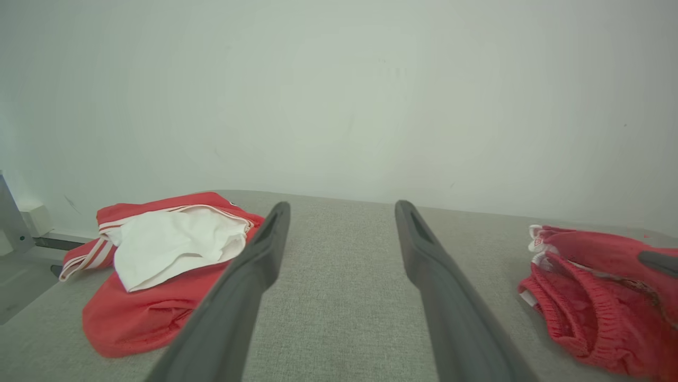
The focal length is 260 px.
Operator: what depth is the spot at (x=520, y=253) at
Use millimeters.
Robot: 364 mm, roughly.
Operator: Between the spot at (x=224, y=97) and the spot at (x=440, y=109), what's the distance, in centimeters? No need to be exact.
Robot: Looks like 48 cm.
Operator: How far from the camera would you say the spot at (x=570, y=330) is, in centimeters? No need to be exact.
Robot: Around 22 cm.
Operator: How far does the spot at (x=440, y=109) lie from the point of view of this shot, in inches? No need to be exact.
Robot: Close to 22 in.
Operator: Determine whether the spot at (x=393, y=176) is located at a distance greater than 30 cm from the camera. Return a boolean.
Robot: True
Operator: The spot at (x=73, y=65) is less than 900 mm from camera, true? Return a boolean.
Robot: True
